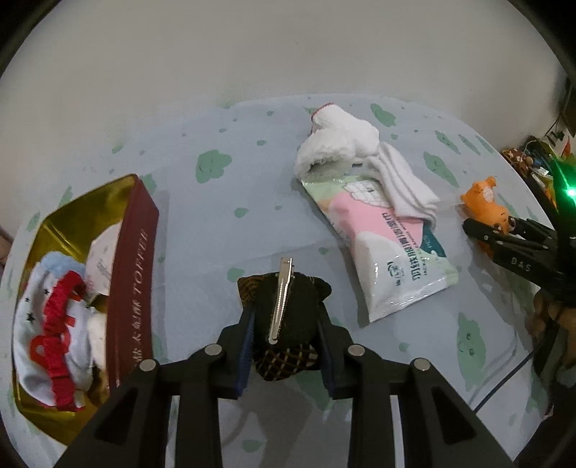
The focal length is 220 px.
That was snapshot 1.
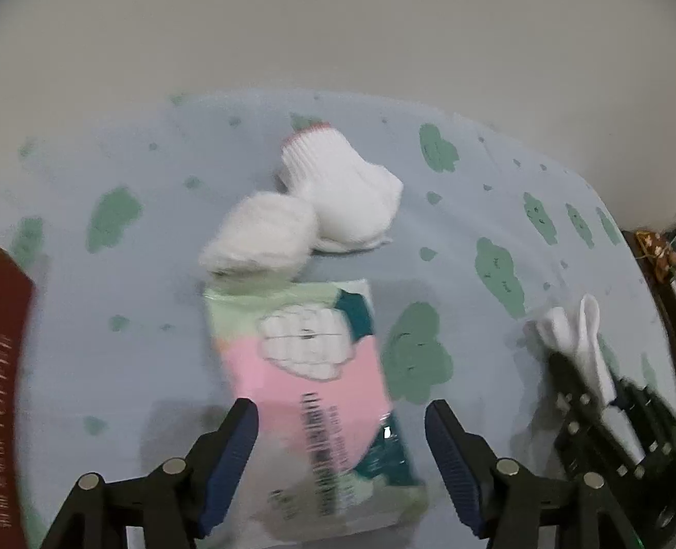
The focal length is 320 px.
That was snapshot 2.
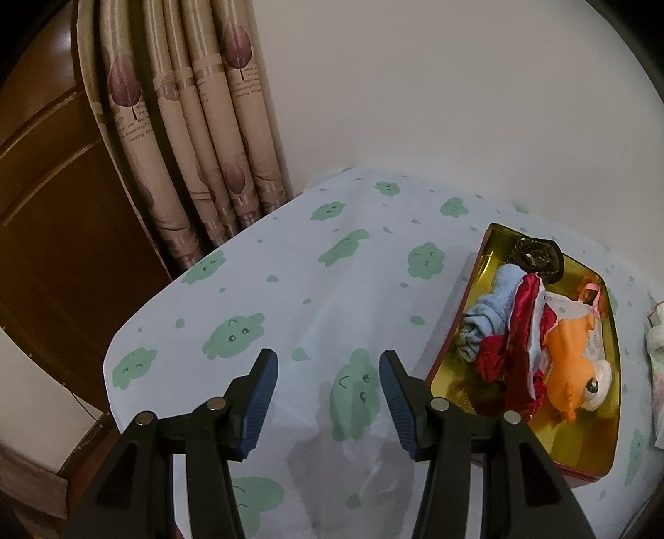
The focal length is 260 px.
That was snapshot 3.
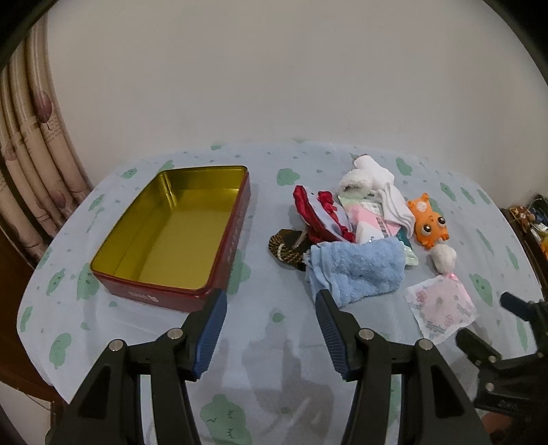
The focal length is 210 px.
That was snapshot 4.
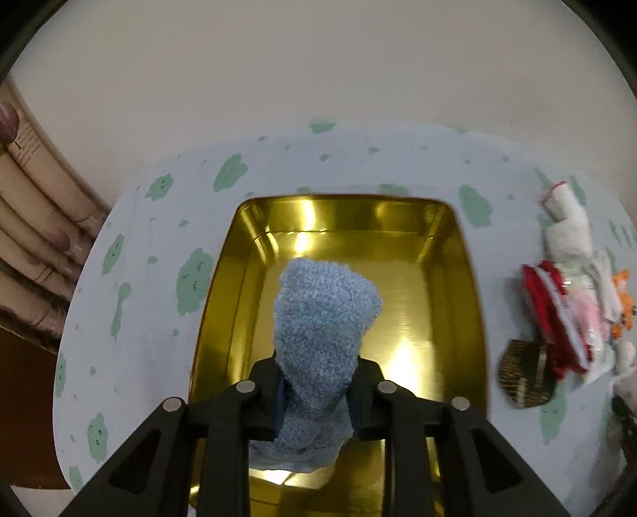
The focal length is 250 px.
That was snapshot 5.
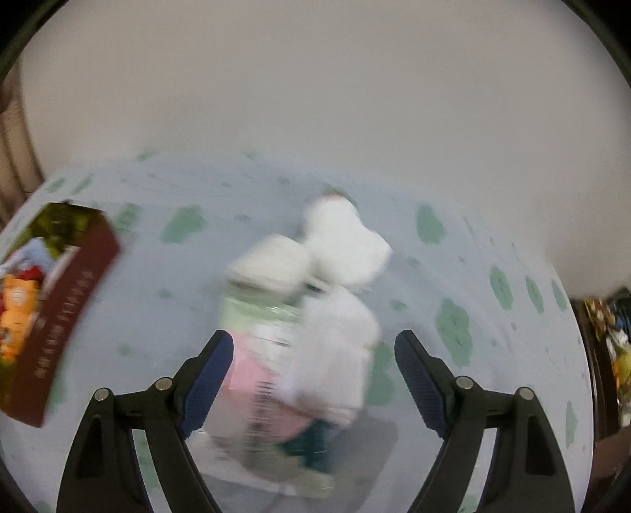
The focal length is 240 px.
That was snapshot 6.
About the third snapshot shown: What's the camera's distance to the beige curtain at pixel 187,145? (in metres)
0.455
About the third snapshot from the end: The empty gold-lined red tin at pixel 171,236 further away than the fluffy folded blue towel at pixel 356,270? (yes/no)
yes
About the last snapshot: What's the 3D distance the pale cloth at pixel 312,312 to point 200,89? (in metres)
0.335
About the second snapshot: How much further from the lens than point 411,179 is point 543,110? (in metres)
0.058
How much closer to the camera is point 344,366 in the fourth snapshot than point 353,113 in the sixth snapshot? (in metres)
0.203
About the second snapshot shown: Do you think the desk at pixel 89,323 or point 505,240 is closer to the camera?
desk at pixel 89,323
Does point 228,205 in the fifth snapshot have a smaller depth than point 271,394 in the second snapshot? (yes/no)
no
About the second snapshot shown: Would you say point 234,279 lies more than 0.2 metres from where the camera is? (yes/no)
no
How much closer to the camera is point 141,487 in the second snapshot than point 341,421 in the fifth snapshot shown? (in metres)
0.035
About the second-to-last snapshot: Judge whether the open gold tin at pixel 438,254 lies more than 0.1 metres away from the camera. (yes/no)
yes
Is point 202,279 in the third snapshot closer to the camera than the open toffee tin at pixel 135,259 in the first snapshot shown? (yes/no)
no
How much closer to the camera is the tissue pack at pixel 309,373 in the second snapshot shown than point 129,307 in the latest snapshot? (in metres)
0.038
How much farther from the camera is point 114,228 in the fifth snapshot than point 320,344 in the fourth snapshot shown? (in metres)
0.100
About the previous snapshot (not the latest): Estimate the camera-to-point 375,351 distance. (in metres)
0.172
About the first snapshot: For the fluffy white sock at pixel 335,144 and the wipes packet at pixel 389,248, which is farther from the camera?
fluffy white sock
